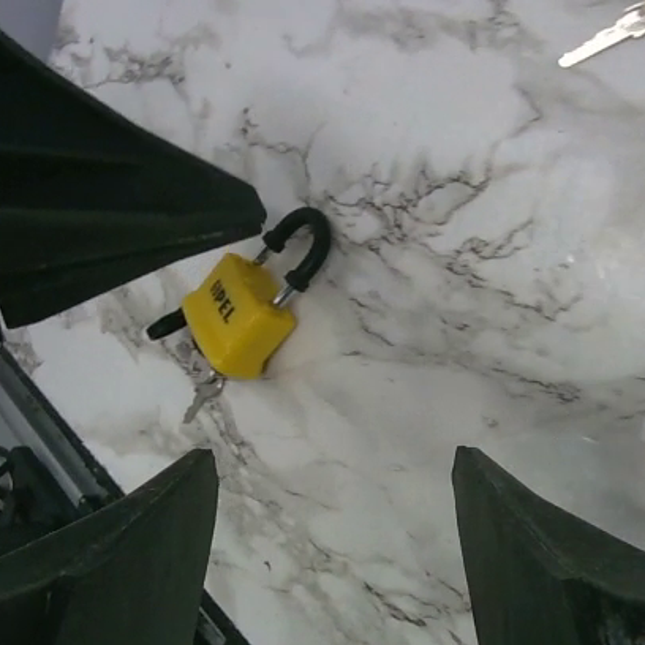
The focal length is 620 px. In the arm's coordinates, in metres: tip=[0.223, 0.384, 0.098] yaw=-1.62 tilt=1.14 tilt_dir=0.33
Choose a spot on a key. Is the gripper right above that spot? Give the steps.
Key: pixel (206, 391)
Spot straight below the gripper: (495, 463)
Offset right in the picture ≈ -0.158 m
Offset up in the picture ≈ 0.037 m
Picture right, in the arm's axes = (cos(yaw), sin(yaw)) = (cos(-1.62), sin(-1.62)) = (-0.049, -0.999)
Picture up, in the arm's axes = (-sin(yaw), cos(yaw)) = (0.999, -0.049)
Move = offset right · picture right + offset up · picture up = -0.158 · (-0.049, -0.999) + 0.037 · (0.999, -0.049) = (0.045, 0.156) m
Goal = tip + move = (0.223, 0.384) + (0.045, 0.156) = (0.268, 0.540) m
Length of the move = √(0.045² + 0.156²) = 0.162 m
Lined up (within 0.02 m)? 0.162 ≥ 0.02, so no
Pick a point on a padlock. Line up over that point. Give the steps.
Padlock: pixel (237, 316)
Spot straight below the gripper: (495, 463)
Offset right in the picture ≈ -0.101 m
Offset up in the picture ≈ 0.062 m
Picture right, in the arm's axes = (cos(yaw), sin(yaw)) = (cos(-1.62), sin(-1.62)) = (-0.049, -0.999)
Picture up, in the arm's axes = (-sin(yaw), cos(yaw)) = (0.999, -0.049)
Move = offset right · picture right + offset up · picture up = -0.101 · (-0.049, -0.999) + 0.062 · (0.999, -0.049) = (0.067, 0.098) m
Goal = tip + move = (0.223, 0.384) + (0.067, 0.098) = (0.290, 0.482) m
Length of the move = √(0.067² + 0.098²) = 0.119 m
Lined up already (within 0.02 m)? 0.119 ≥ 0.02, so no
